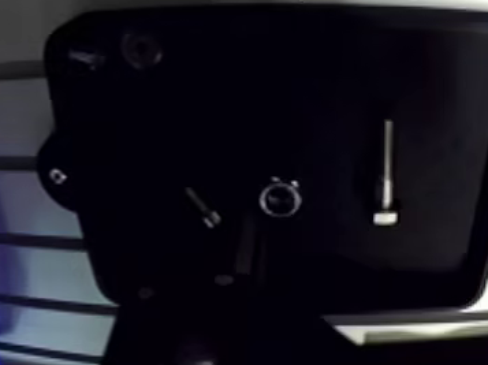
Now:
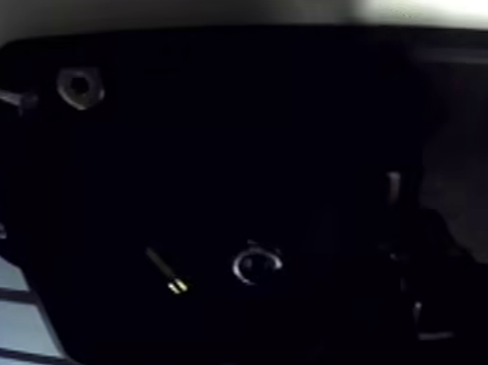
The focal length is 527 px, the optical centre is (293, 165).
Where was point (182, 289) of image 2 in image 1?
[216, 221]
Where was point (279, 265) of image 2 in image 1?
[298, 199]
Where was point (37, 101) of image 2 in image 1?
[104, 61]
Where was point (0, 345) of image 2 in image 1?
[39, 295]
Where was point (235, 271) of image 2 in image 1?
[262, 203]
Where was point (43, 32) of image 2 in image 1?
[111, 6]
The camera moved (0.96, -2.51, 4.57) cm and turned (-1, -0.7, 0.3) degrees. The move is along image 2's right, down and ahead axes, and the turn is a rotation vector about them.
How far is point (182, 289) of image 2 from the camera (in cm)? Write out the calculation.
Same point in image 1: (216, 221)
Lens distortion: small
Corrected for the turn = (216, 221) rotated by (1, 0.7, -0.3) degrees = (223, 212)
Disparity in y = 212 - 289 = -77 px
Pixels from centre = 212 - 165 = 47 px
Depth = (focal length * move down - pixels from centre * move ahead) / disparity = (527 * (-2.51) - 47 * 4.57) / (-77) = (-1322.77 - 214.79) / (-77) = -1537.56 / (-77) = 20.0 cm
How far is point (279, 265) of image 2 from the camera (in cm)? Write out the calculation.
Same point in image 1: (298, 199)
Lens distortion: small
Corrected for the turn = (298, 199) rotated by (1, 0.7, -0.3) degrees = (305, 190)
Disparity in y = 190 - 265 = -75 px
Pixels from centre = 190 - 165 = 25 px
Depth = (focal length * move down - pixels from centre * move ahead) / disparity = (527 * (-2.51) - 25 * 4.57) / (-75) = (-1322.77 - 114.25) / (-75) = -1437.02 / (-75) = 19.2 cm
